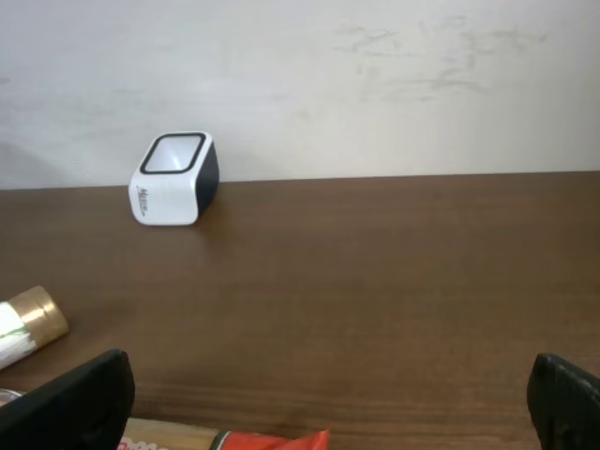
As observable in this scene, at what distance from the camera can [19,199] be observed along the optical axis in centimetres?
68.9

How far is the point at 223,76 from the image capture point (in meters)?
0.580

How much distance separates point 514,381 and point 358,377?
4.37 inches

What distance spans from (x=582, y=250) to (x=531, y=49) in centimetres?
27.0

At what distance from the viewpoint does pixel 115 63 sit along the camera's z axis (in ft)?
1.953

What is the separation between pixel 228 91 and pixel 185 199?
17.7 cm

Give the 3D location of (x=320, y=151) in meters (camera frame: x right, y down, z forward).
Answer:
(0.032, -0.110, 0.613)

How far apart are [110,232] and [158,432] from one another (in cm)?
38.3

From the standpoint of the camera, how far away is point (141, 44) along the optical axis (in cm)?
57.6

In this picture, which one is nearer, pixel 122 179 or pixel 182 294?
pixel 182 294

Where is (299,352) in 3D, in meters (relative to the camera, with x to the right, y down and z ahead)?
(0.000, 0.102, 0.328)

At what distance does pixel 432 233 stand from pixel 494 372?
0.650ft

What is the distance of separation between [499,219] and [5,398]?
0.480 meters

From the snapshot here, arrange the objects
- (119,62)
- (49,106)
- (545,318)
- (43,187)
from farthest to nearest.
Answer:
(43,187) > (49,106) > (119,62) > (545,318)

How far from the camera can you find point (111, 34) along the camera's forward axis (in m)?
0.576

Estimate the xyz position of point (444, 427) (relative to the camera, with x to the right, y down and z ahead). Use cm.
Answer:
(9.3, 13.1, 25.6)

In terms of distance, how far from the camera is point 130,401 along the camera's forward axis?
0.326 ft

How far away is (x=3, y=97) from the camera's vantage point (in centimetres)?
64.8

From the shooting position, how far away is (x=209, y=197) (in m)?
0.580

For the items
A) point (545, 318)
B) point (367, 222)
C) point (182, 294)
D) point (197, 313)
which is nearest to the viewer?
point (545, 318)

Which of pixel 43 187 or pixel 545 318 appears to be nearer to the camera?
pixel 545 318

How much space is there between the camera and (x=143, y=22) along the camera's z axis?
0.561 m
